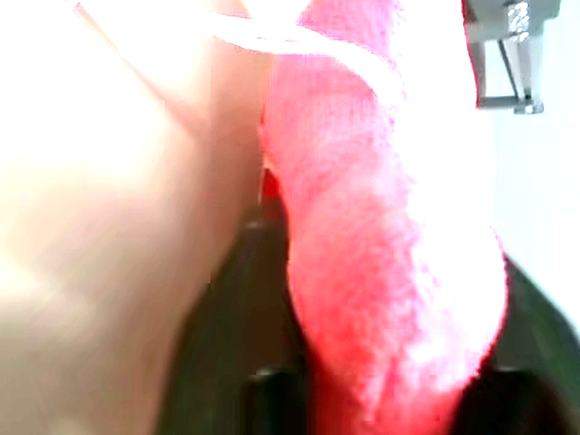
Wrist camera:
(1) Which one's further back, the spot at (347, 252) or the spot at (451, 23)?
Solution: the spot at (451, 23)
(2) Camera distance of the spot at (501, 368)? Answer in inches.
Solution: 2.4 inches
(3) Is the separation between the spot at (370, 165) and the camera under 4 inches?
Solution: yes
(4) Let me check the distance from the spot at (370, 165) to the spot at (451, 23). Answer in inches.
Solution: 1.7 inches
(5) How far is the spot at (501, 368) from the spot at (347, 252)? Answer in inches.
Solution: 0.8 inches
